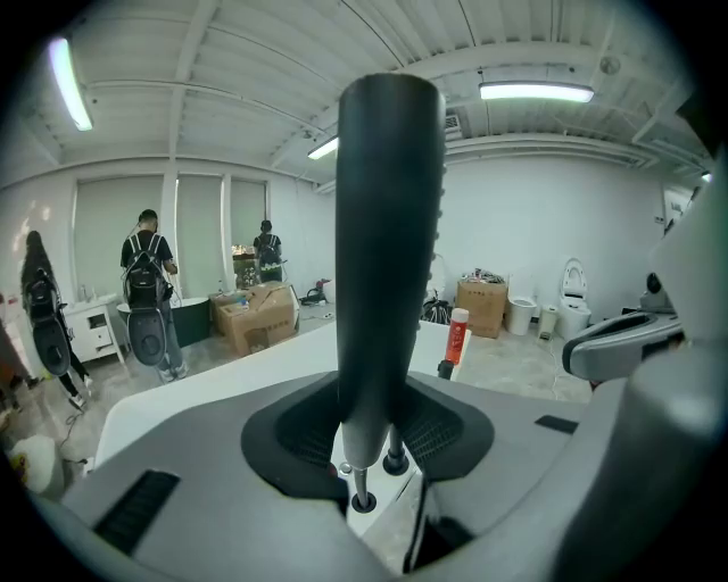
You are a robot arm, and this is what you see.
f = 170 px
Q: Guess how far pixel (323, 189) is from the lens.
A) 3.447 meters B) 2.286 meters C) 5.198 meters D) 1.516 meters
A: A
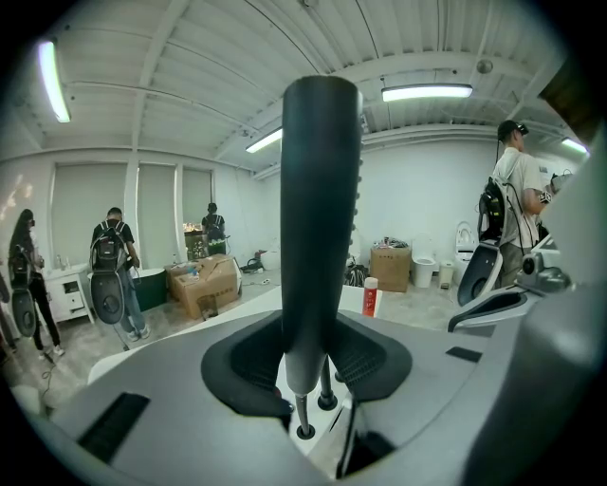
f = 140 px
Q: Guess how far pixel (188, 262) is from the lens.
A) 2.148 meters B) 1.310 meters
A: A
